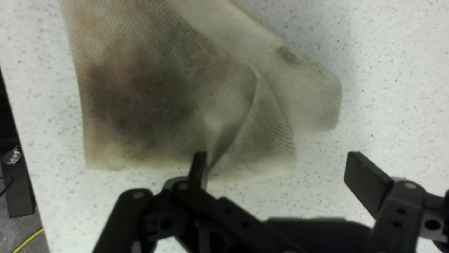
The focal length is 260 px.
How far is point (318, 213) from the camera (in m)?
0.21
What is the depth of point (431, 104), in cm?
23.0
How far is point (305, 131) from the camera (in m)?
0.19
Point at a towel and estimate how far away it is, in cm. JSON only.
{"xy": [197, 83], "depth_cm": 15.7}
